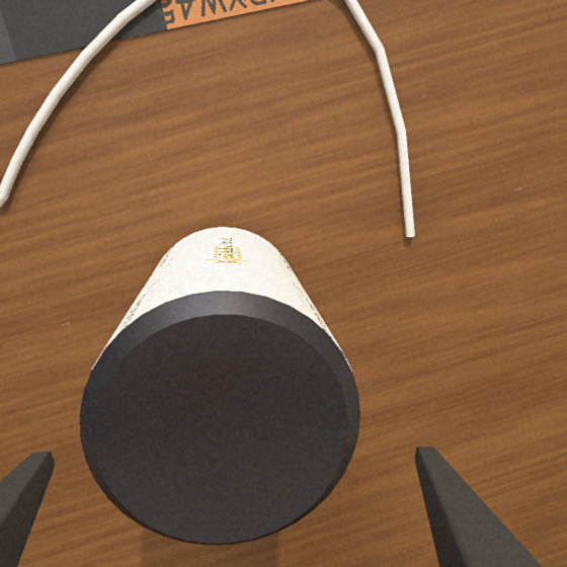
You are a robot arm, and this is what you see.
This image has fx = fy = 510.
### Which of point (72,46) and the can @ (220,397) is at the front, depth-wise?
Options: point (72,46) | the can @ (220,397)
the can @ (220,397)

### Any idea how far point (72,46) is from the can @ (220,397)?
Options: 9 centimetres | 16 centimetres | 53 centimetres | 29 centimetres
16 centimetres

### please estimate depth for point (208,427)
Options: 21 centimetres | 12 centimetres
12 centimetres

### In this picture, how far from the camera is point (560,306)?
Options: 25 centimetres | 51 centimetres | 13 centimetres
25 centimetres

